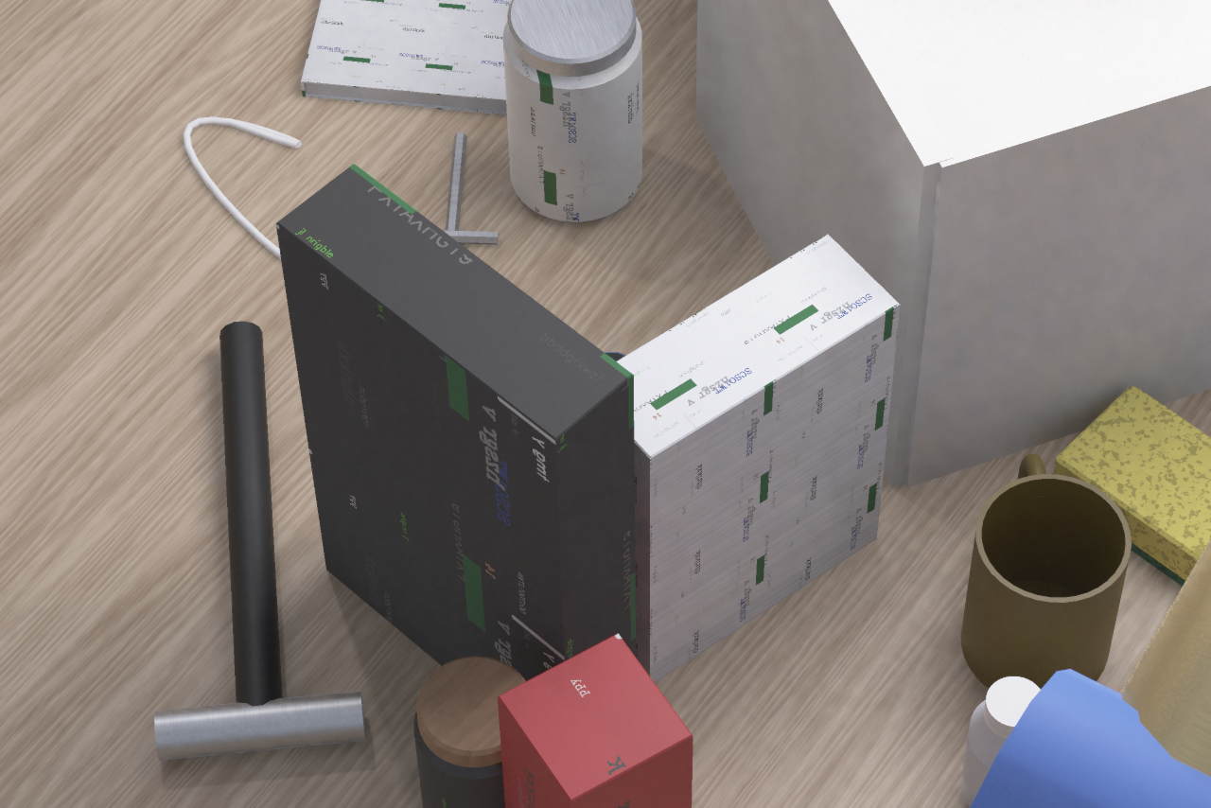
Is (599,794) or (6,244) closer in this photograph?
(599,794)

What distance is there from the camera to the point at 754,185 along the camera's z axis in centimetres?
192.8

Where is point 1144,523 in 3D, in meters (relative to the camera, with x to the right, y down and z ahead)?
(0.296, 0.066, 1.789)

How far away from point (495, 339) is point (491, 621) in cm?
21.2

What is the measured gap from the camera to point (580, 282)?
6.346 ft

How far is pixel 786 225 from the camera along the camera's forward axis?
188.8 centimetres

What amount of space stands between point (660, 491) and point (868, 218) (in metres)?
0.211

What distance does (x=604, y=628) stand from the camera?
165.9 centimetres

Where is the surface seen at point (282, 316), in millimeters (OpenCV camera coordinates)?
(-191, -52, 1922)

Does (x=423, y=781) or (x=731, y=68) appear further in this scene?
(x=731, y=68)

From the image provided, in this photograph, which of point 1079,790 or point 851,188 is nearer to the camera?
point 1079,790

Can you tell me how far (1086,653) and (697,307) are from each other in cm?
33.9

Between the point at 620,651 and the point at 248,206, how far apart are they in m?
0.525

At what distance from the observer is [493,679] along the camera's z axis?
5.344 feet

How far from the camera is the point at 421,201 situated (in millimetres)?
1973

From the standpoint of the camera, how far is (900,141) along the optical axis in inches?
64.71

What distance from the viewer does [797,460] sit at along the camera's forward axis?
1696mm

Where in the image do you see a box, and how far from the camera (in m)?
(457, 438), 1.571 m
